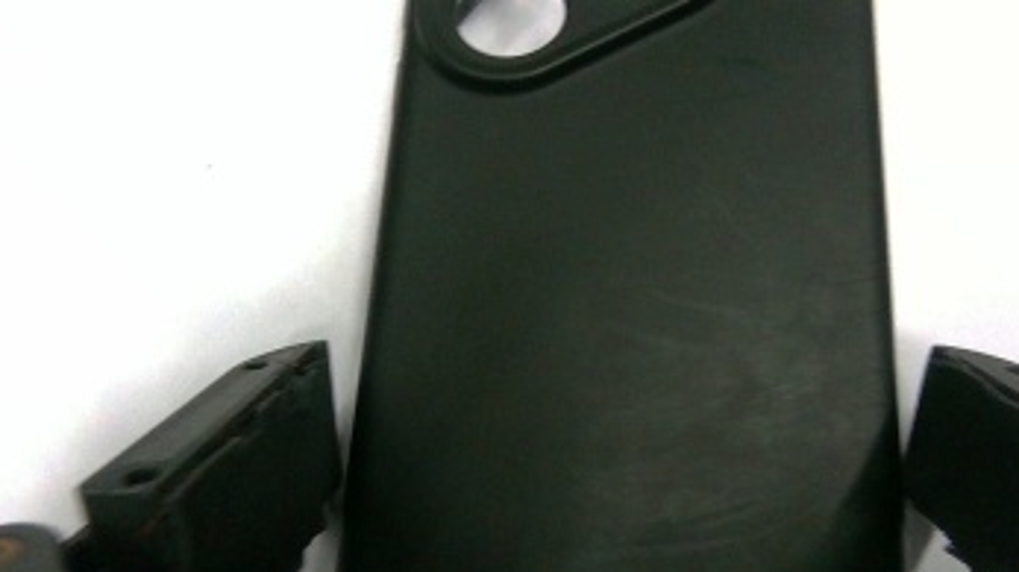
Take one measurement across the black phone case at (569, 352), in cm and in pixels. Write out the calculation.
Real size: about 7.6 cm
Edges: (368, 352), (888, 352)
Size in pixels = 888 - 368 = 520 px
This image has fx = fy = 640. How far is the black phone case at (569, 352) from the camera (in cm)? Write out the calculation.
Depth = focal length * real size / size in pixels = 640 * 7.6 / 520 = 9.4 cm
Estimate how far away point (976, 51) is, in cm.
11.2
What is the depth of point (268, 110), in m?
0.110
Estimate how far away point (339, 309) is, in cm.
10.2
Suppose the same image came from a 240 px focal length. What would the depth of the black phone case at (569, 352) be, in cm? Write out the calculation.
Depth = focal length * real size / size in pixels = 240 * 7.6 / 520 = 3.5 cm
